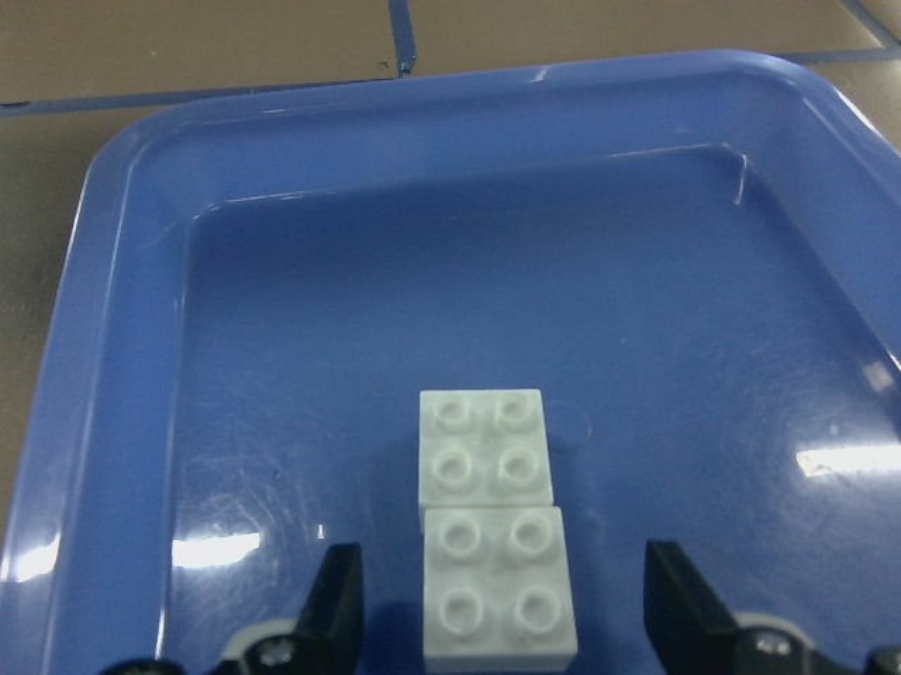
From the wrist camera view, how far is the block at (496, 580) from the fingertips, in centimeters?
1.8
